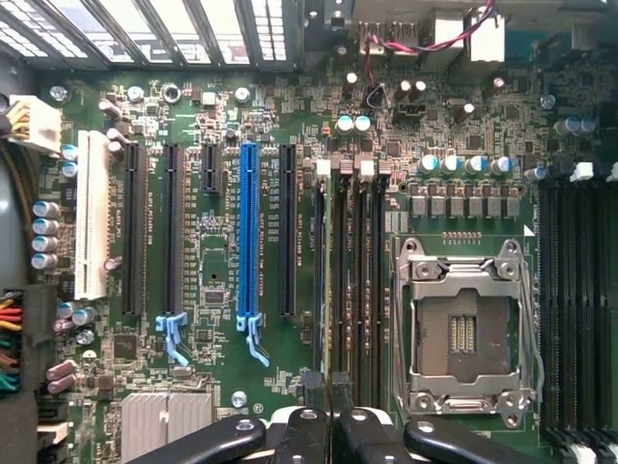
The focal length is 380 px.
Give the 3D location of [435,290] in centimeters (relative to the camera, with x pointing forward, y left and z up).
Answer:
(20.2, -6.8, -2.9)

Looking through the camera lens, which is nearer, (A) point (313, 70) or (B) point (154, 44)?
(B) point (154, 44)

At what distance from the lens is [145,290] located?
0.675 ft

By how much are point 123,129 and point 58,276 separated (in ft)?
0.288

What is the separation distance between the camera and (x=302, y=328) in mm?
208

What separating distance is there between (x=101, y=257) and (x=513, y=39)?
25.0 centimetres

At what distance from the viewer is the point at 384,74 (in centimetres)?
21.1

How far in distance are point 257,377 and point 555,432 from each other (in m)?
0.164

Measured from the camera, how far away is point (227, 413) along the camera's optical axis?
205mm

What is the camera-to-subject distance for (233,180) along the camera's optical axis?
209mm

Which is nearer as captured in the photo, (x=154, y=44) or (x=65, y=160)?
(x=154, y=44)

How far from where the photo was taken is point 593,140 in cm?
21.5

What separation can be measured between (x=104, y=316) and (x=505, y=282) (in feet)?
0.716

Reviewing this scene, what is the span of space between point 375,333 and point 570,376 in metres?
0.111

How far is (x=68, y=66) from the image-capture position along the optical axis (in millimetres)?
205

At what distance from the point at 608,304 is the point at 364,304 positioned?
0.452 feet

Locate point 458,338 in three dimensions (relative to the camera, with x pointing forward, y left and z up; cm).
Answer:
(20.7, -8.2, -5.6)

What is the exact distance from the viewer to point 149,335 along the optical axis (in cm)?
20.6

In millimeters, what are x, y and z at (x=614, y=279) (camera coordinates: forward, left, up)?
(212, -173, -24)

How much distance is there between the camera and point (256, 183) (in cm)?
20.2
